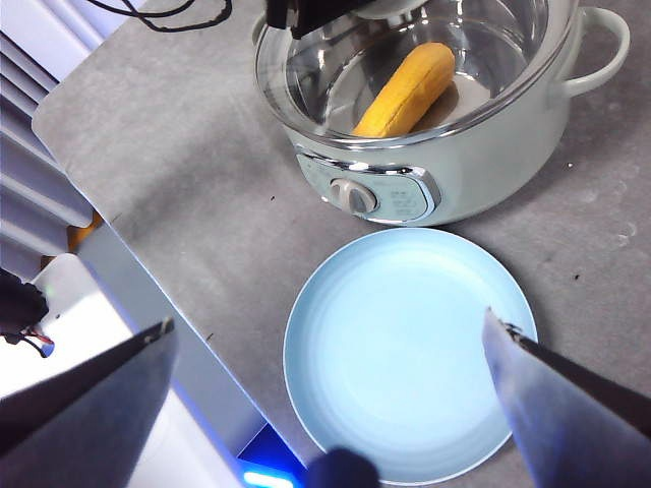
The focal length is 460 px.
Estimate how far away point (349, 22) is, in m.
0.428
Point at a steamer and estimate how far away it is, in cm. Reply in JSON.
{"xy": [488, 173], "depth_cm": 33.8}
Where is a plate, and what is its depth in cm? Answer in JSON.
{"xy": [407, 347], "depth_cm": 37.5}
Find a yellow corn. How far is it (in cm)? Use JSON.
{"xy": [406, 92], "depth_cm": 38.3}
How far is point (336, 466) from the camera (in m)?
0.315
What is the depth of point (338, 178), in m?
0.353
